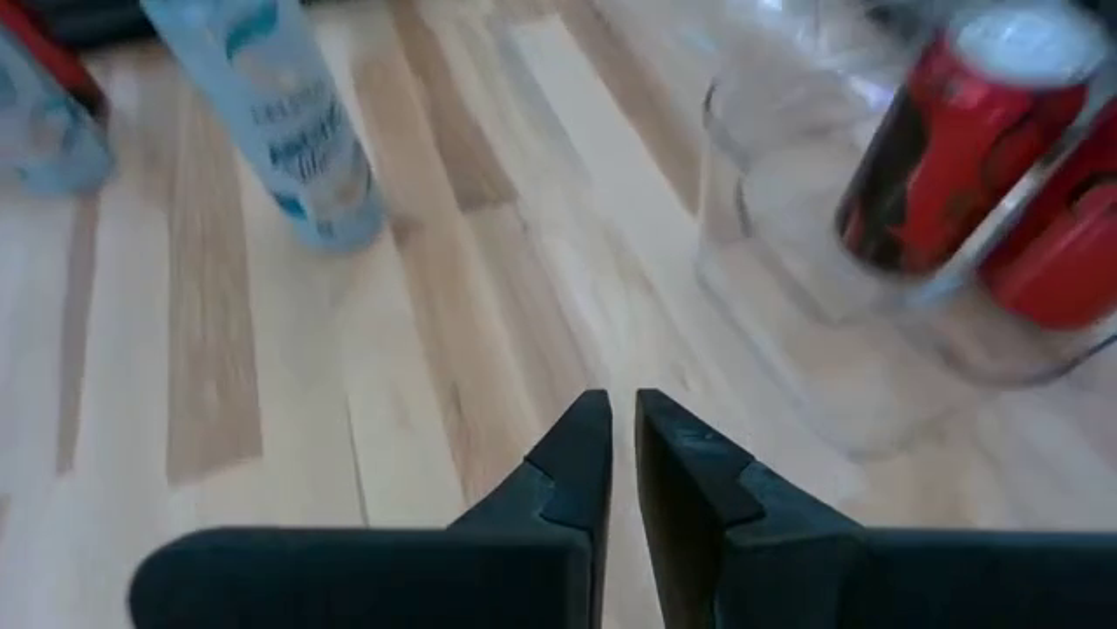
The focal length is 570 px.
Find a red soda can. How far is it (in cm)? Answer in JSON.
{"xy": [990, 96], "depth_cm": 23.3}
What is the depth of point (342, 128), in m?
0.292
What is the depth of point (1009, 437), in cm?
26.7
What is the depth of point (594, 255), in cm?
33.4
